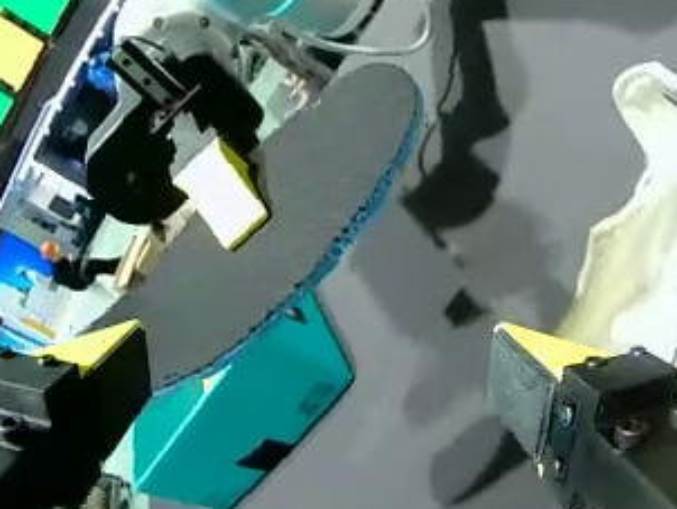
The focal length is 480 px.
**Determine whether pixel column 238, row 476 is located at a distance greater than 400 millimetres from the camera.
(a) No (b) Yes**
(b) Yes

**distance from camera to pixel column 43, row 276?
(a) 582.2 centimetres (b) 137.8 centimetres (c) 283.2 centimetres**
(a) 582.2 centimetres

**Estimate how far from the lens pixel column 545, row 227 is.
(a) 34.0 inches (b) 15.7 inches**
(b) 15.7 inches

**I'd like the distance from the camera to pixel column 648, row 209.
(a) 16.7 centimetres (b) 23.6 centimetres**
(b) 23.6 centimetres

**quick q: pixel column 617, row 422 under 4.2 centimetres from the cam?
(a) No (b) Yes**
(a) No

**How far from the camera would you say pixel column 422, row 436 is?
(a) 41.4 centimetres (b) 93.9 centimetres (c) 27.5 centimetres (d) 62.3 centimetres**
(a) 41.4 centimetres

